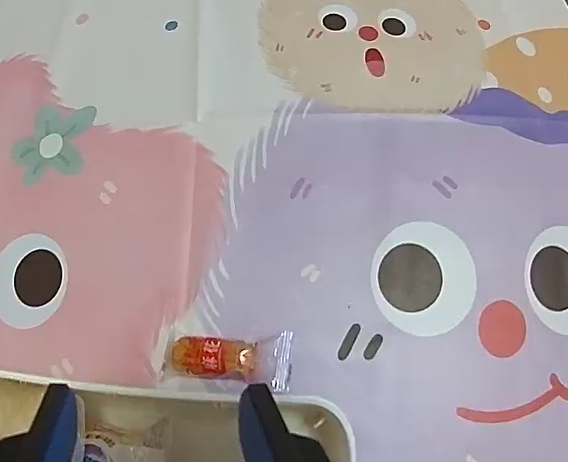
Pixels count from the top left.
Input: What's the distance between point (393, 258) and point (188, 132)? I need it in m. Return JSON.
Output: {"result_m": 0.155}
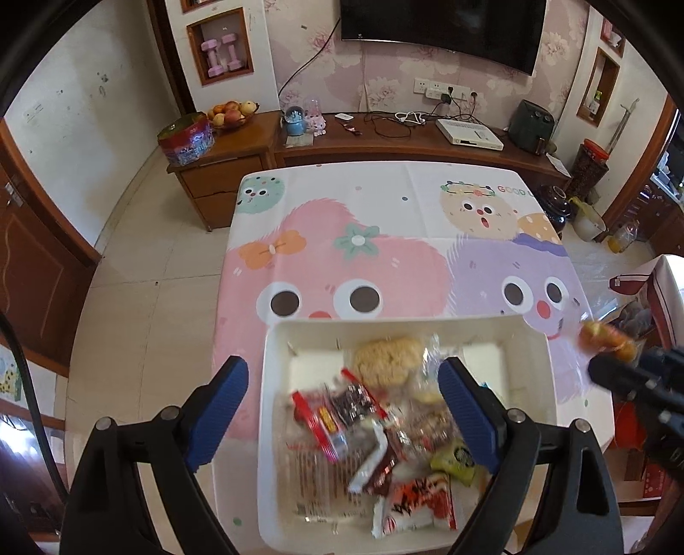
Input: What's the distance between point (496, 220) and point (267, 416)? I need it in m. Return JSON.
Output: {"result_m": 0.485}
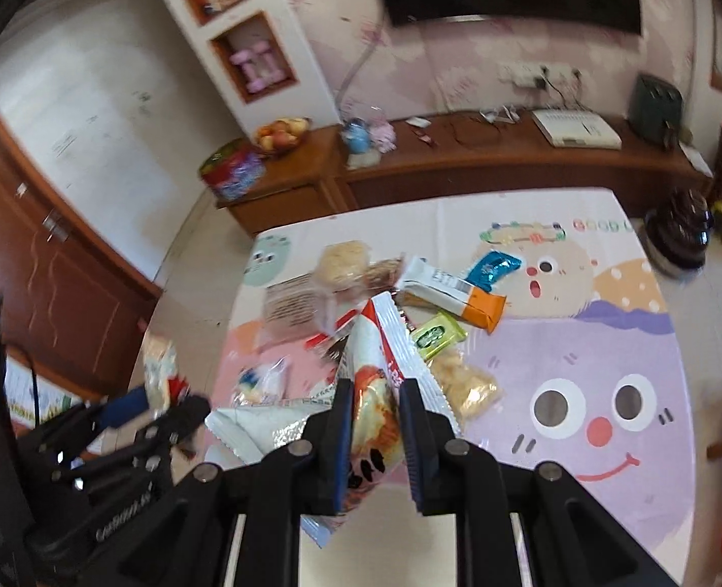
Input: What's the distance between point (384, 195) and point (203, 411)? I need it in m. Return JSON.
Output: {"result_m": 1.159}
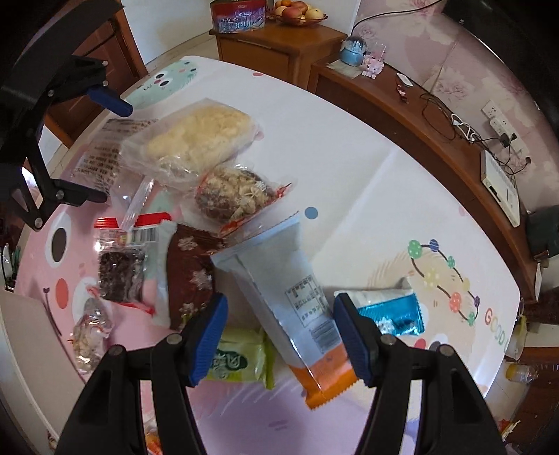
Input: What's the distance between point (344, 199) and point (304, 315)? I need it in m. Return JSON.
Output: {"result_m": 0.101}
